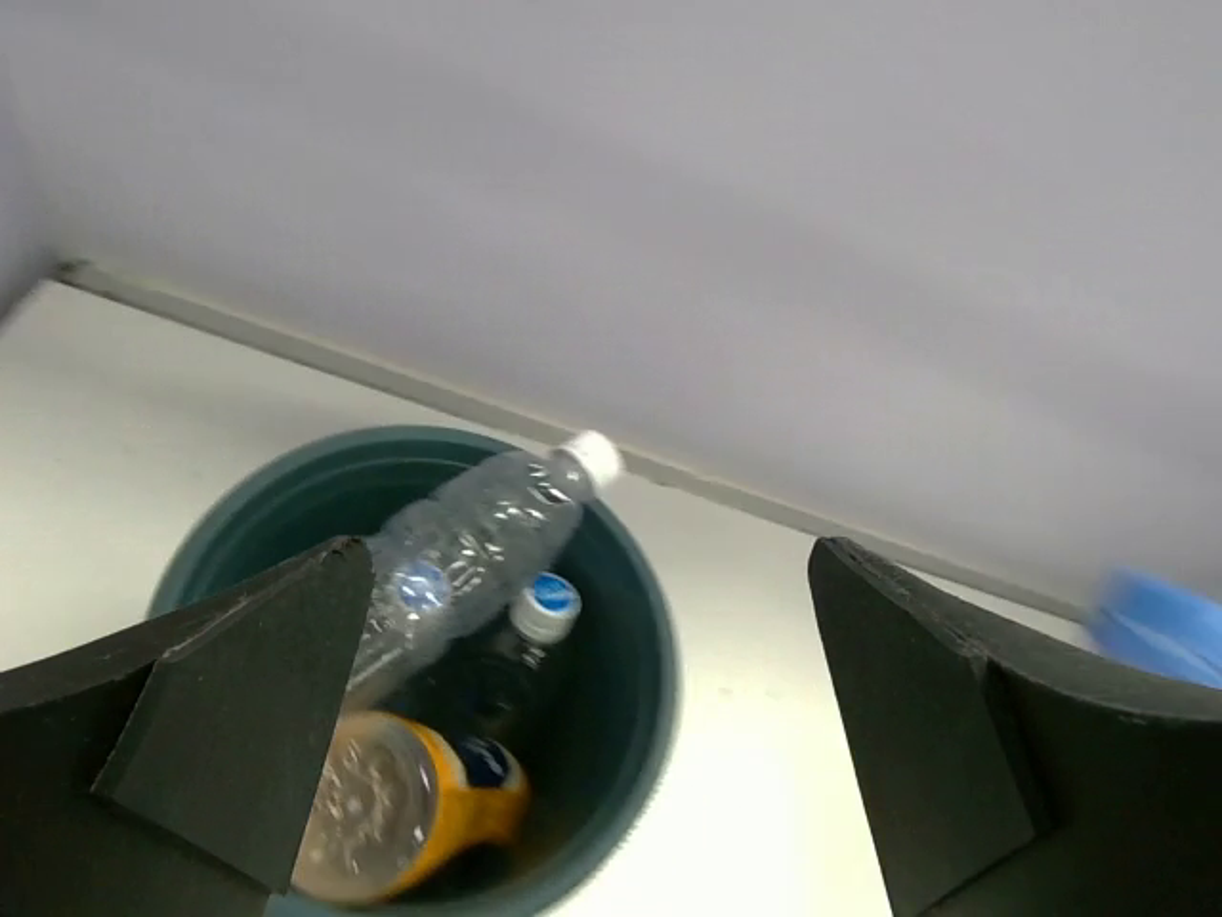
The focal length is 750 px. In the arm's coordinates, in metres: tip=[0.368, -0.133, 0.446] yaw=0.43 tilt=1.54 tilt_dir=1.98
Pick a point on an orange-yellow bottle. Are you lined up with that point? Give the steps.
Orange-yellow bottle: at (411, 803)
Where the gripper would land if it went straight down: (432, 775)
Error right in the picture: about -0.005 m
Error up in the picture: about -0.010 m
Picture right, in the arm's axes = (cos(yaw), sin(yaw)) = (cos(0.43), sin(0.43)) = (0.909, 0.417)
Picture up, in the arm's axes = (-sin(yaw), cos(yaw)) = (-0.417, 0.909)
Move = error right * picture right + error up * picture up = -0.005 * (0.909, 0.417) + (-0.010) * (-0.417, 0.909) = (0.000, -0.011) m
New position = tip + move = (0.368, -0.133) + (0.000, -0.011) = (0.368, -0.144) m
Length of the move = sqrt(0.000^2 + (-0.011)^2) = 0.011 m
Lined up (within 0.02 m)? 0.011 < 0.02, so yes
